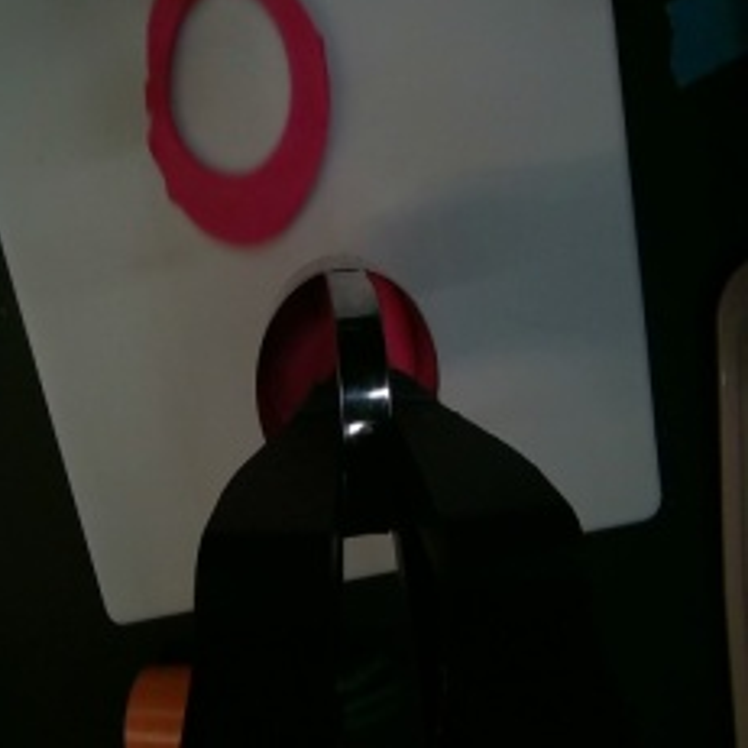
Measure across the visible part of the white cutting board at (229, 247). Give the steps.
Actual span ≈ 27.1 cm
Opposite edges: (13, 271), (628, 204)
Apparent span = sqrt((628 - 13)^2 + (271 - 204)^2) = 619 px
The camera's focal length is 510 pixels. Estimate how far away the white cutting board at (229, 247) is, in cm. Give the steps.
Distance = focal length * actual span / apparent span = 510 * 27.1 / 619 = 22.3 cm
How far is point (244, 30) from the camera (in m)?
0.209
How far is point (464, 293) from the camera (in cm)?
21.2
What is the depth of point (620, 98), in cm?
19.3
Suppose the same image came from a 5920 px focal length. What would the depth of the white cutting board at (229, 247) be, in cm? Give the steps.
Distance = focal length * actual span / apparent span = 5920 * 27.1 / 619 = 259.2 cm
